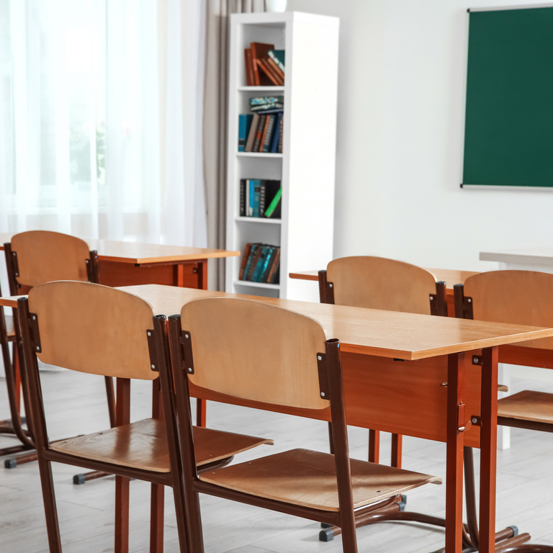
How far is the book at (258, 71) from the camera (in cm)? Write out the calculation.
Edge pixels: (262, 42), (262, 85)
True size ≈ 25.6 cm
Size in pixels = 85 - 42 = 43 px
Focal length ≈ 960 px
Distance from the camera = focal length · true size / size in pixels = 960 · 25.6 / 43 = 571.5 cm
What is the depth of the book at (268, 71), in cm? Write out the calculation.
Edge pixels: (260, 58), (283, 85)
True size ≈ 21.3 cm
Size in pixels = √((283 - 260)² + (85 - 58)²) = 35 px
Distance from the camera = focal length · true size / size in pixels = 960 · 21.3 / 35 = 584.2 cm
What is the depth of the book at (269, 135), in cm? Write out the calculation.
Edge pixels: (272, 114), (264, 152)
True size ≈ 23.0 cm
Size in pixels = √((272 - 264)² + (152 - 114)²) = 39 px
Distance from the camera = focal length · true size / size in pixels = 960 · 23.0 / 39 = 566.2 cm
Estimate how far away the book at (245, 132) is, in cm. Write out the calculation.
Edge pixels: (245, 113), (243, 151)
True size ≈ 22.7 cm
Size in pixels = √((245 - 243)² + (151 - 113)²) = 38 px
Distance from the camera = focal length · true size / size in pixels = 960 · 22.7 / 38 = 573.5 cm
